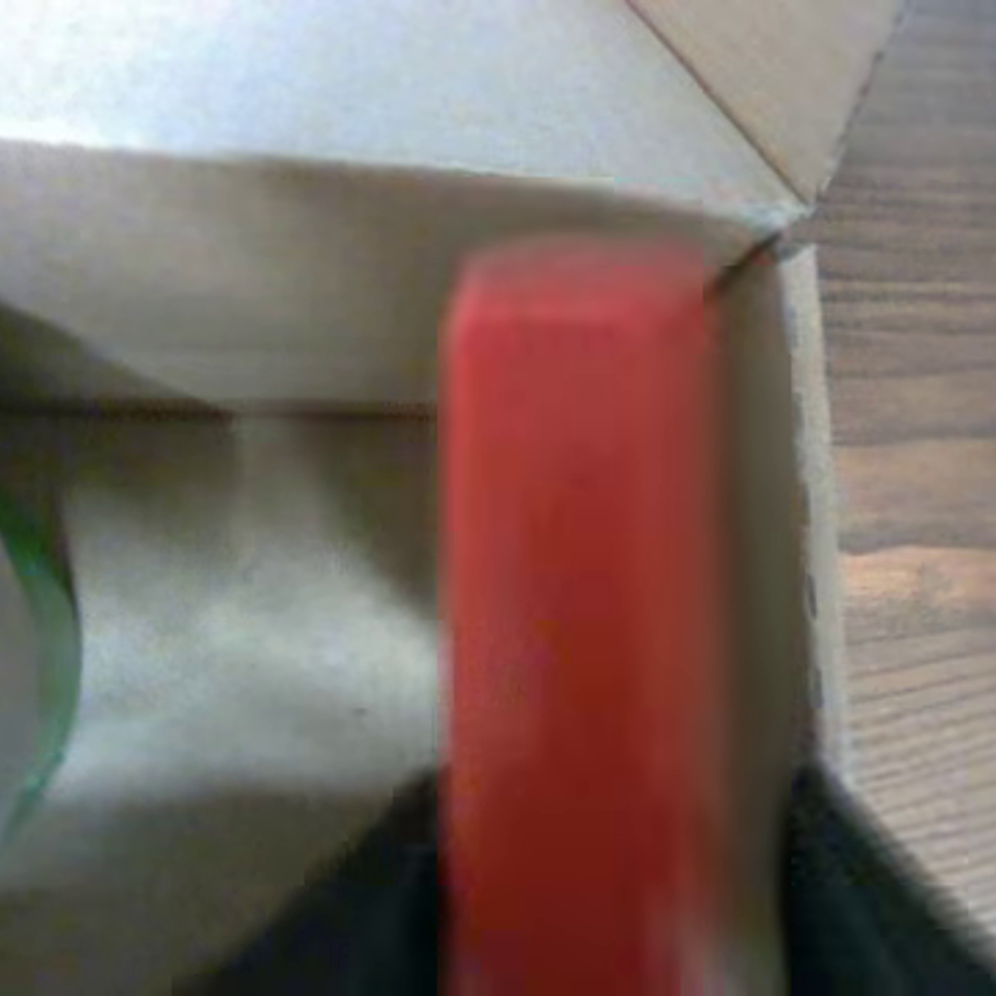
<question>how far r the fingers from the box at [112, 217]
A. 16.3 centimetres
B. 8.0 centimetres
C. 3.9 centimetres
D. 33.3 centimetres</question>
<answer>B.</answer>
